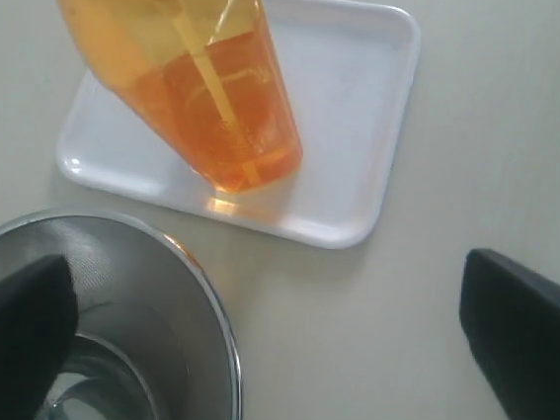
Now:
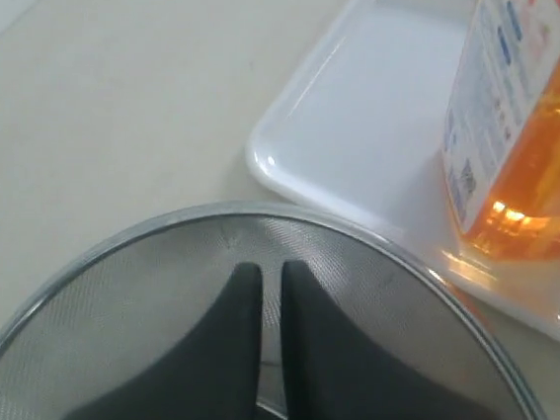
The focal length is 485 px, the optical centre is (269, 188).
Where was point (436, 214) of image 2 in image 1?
[198, 171]
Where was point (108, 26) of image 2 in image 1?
out of view
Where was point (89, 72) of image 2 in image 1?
out of view
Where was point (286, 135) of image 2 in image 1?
[86, 138]
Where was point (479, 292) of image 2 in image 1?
[226, 218]
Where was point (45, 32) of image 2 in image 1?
out of view
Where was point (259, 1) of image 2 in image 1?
[40, 24]
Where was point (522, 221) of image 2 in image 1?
[227, 170]
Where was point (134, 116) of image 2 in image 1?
out of view
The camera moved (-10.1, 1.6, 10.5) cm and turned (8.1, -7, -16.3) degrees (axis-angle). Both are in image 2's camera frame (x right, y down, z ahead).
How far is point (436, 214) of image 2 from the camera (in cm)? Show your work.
In image 1: (198, 171)
Lens distortion: small
Without the rotation = (198, 171) rotated by (-8.1, 7, 16.3) degrees = (255, 228)
Parallax in x = 255 - 436 = -181 px
Pixels from centre = 255 - 269 = -14 px
Depth = (focal length · move right - pixels from centre · move ahead) / parallax = (485 · (-10.1) - (-14) · 10.5) / (-181) = (-4898.5 - (-147)) / (-181) = -4751.5 / (-181) = 26.3 cm
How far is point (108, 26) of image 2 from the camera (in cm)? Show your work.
In image 1: out of view, so can't triangulate
Depth ≈ 39.3 cm
